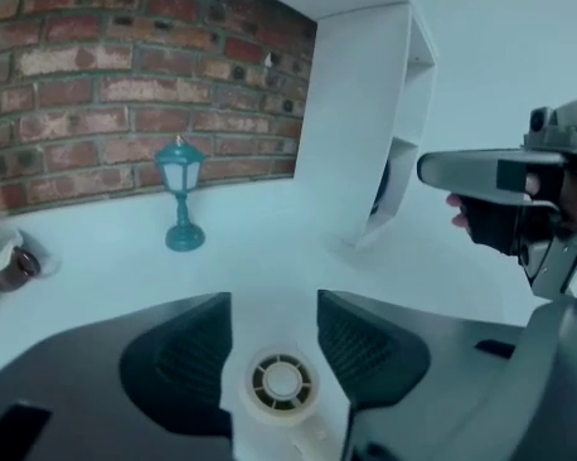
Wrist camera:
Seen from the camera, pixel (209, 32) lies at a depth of 26 cm.
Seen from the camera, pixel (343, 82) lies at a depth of 34 cm.
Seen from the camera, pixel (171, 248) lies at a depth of 33 cm.
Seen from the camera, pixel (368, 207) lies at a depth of 40 cm.
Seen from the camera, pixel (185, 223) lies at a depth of 33 cm.
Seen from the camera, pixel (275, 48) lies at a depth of 37 cm.
